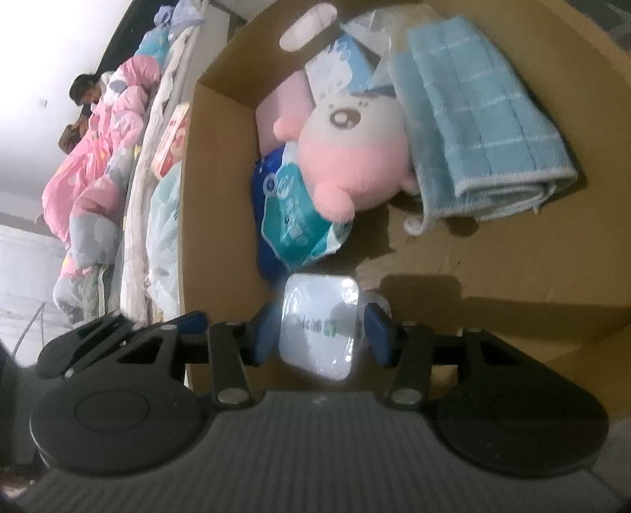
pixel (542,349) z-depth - 138 mm
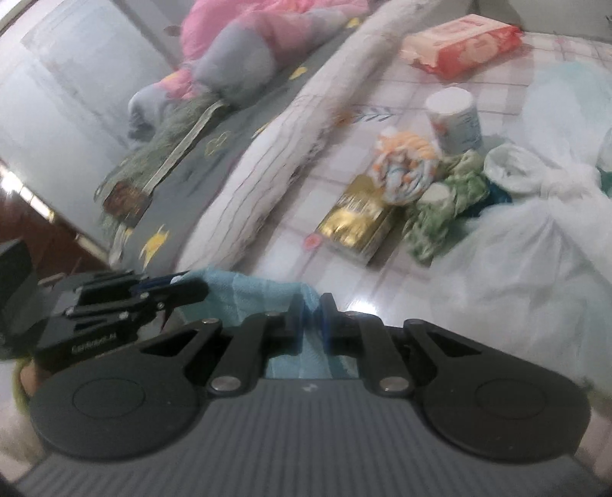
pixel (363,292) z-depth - 245 mm
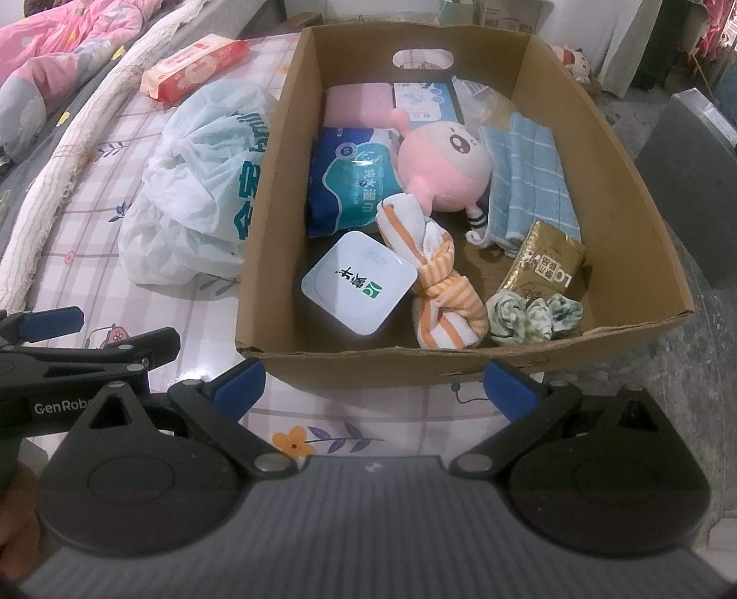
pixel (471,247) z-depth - 312 mm
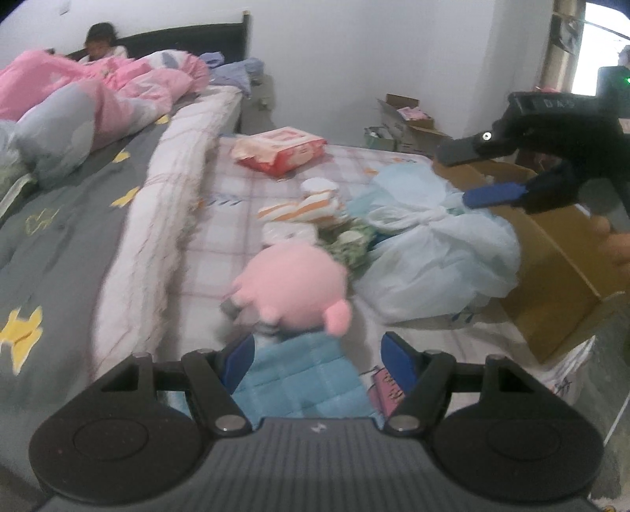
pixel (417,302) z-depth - 275 mm
